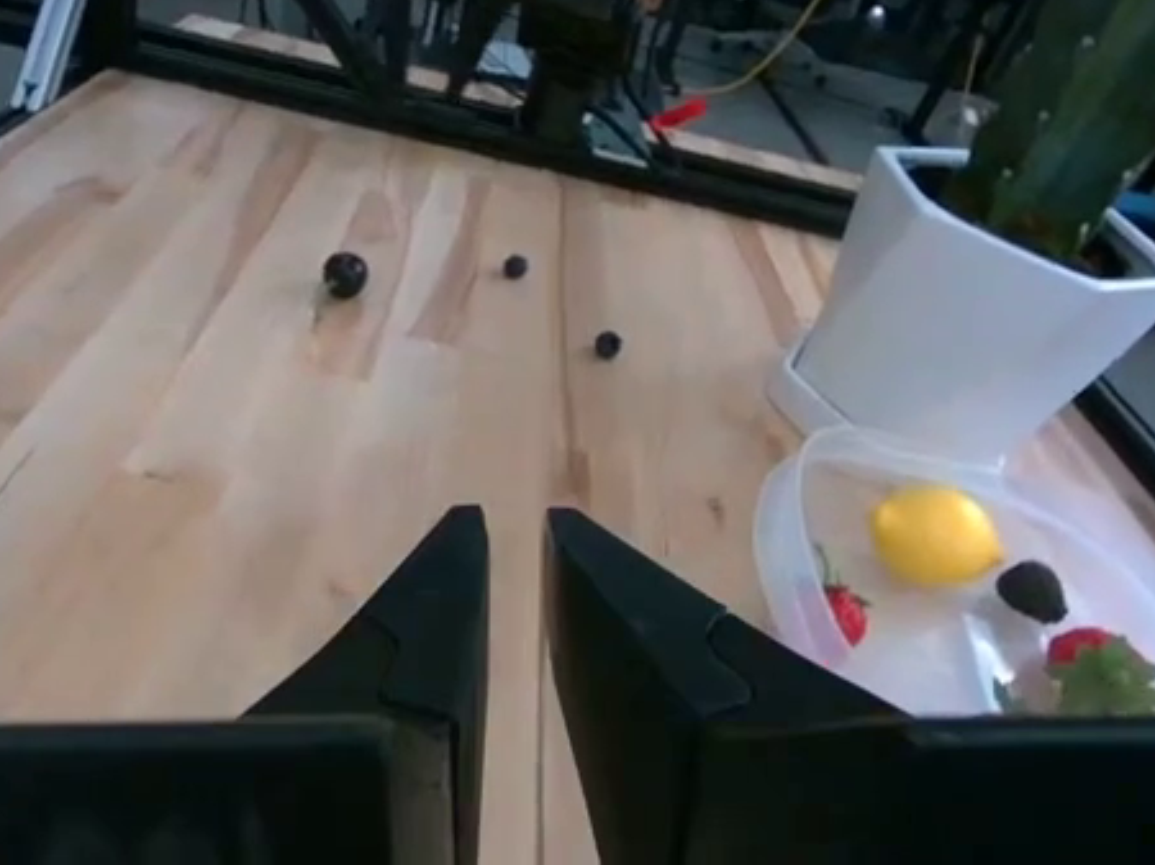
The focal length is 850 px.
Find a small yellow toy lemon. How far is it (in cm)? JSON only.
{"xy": [930, 522], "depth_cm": 35.8}
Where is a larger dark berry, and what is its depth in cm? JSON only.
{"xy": [1027, 586], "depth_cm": 36.3}
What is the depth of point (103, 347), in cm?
39.2
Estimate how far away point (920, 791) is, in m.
0.038
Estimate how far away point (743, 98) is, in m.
3.901
